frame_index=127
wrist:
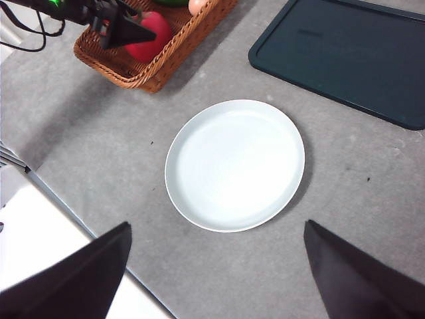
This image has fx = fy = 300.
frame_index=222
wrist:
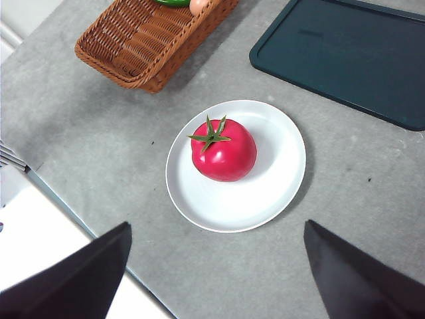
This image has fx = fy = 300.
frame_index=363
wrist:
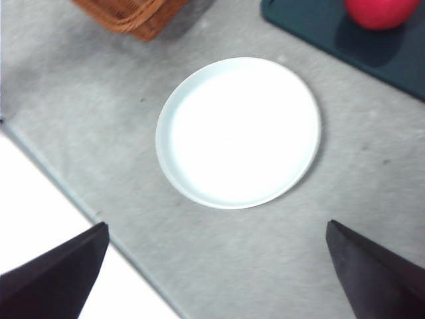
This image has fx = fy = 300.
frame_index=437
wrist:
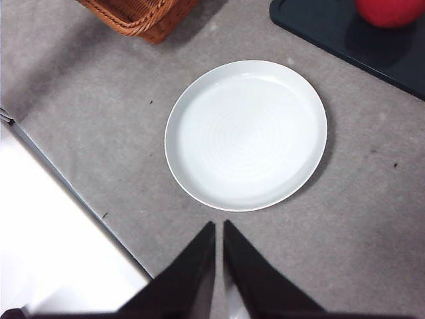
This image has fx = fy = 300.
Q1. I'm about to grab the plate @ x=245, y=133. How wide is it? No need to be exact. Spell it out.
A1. one hundred eighty-seven millimetres

